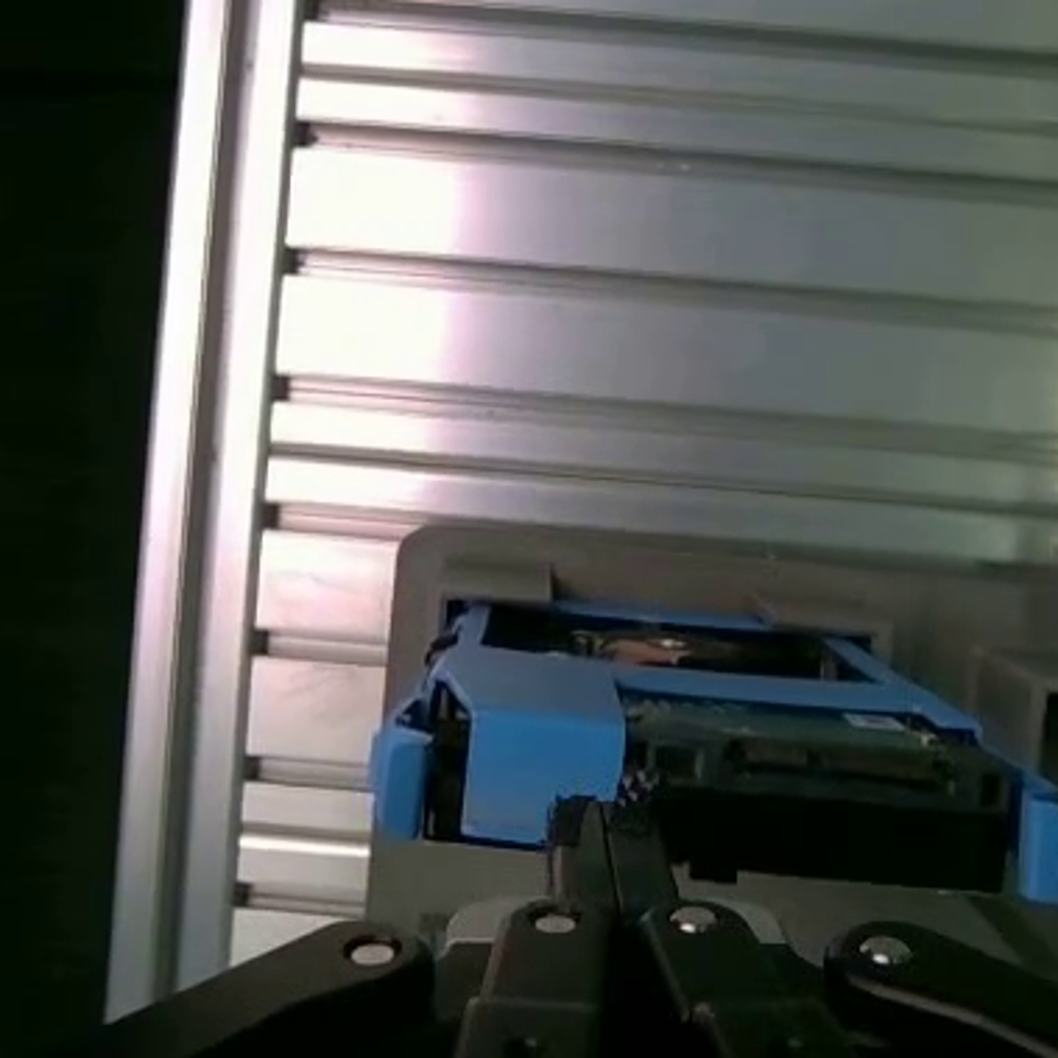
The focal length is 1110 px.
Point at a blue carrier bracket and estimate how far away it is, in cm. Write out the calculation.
Pixel: (788, 755)
Endpoints: (389, 718), (1034, 772)
Size in the image = √((1034 − 389)² + (772 − 718)²) = 647 px
Physical size ≈ 11.3 cm
Depth = focal length × physical size ÷ size in the image = 1110 × 11.3 ÷ 647 = 19.4 cm
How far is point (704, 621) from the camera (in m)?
0.321
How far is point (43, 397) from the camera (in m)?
1.159
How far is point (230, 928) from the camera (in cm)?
34.6
